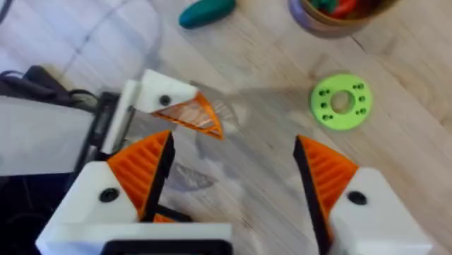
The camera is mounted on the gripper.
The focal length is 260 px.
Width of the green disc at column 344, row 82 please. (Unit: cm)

9 cm

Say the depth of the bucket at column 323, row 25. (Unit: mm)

339 mm

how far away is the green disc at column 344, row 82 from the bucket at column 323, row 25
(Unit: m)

0.10 m

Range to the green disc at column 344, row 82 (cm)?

39 cm

